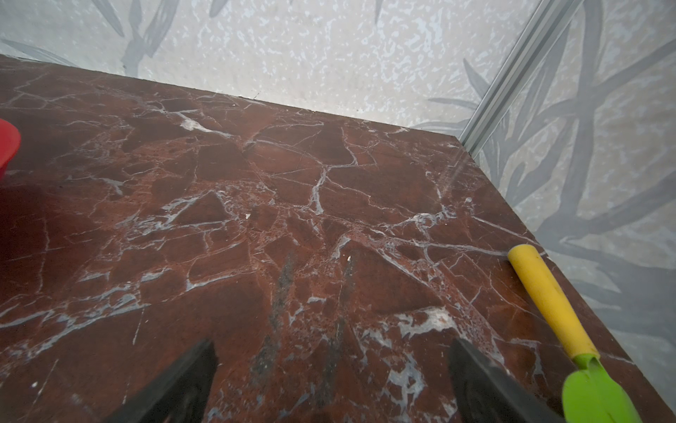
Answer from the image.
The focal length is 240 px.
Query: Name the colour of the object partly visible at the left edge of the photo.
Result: The object at the left edge is red.
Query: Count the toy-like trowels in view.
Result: Just one
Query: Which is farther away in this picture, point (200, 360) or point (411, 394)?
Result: Point (411, 394) is farther.
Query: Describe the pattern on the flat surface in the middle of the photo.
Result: It has a marble-like pattern of pale, branching veins on a dark reddish-brown background.
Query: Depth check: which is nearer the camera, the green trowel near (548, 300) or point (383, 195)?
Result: The green trowel near (548, 300), I think.
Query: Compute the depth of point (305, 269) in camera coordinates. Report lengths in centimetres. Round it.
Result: About 20 cm from the camera.
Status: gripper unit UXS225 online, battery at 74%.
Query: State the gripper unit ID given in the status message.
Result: The gripper unit ID is UXS225.
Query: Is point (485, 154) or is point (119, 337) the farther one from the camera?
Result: I think point (485, 154).
